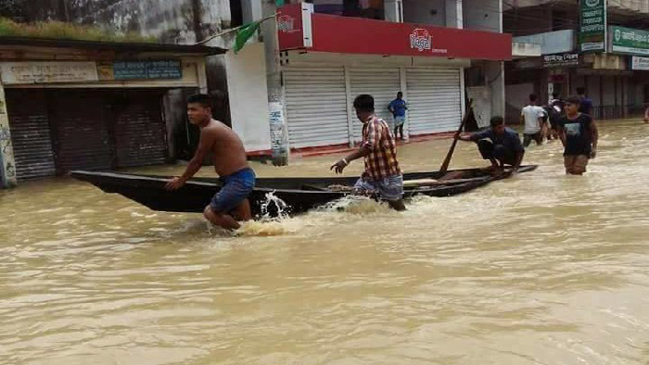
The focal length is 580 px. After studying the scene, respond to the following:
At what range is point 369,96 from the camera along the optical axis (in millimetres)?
6160

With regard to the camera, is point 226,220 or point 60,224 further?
point 60,224

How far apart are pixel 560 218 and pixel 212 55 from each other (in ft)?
31.2

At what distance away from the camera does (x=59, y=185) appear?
10.9 m

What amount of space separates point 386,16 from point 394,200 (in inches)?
539

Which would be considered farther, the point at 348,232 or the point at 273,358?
the point at 348,232

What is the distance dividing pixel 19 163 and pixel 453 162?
9.11 metres

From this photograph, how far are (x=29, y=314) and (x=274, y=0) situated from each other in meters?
10.7

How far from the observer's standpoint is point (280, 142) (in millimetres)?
13102

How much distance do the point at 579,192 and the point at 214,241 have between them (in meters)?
4.89

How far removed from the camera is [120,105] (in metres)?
13.5

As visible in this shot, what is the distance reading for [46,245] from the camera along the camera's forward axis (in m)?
5.86

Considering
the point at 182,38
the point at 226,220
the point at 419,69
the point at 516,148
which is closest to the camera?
the point at 226,220

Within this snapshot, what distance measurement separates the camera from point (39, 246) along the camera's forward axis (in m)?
5.77

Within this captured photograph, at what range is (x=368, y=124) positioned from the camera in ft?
20.3

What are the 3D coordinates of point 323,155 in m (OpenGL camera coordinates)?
(-0.04, 0.75, -15.92)

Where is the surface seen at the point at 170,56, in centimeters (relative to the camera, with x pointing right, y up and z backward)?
(-333, 271, -1254)

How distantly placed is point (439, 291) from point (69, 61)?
9.84 meters

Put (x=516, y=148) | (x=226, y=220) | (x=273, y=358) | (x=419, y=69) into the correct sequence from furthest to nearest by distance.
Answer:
1. (x=419, y=69)
2. (x=516, y=148)
3. (x=226, y=220)
4. (x=273, y=358)

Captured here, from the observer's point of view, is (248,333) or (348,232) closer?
(248,333)

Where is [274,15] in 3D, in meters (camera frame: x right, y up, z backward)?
(-1.03, 3.49, -12.12)

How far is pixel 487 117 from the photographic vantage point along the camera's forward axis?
2344 centimetres

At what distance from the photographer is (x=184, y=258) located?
4.99 m
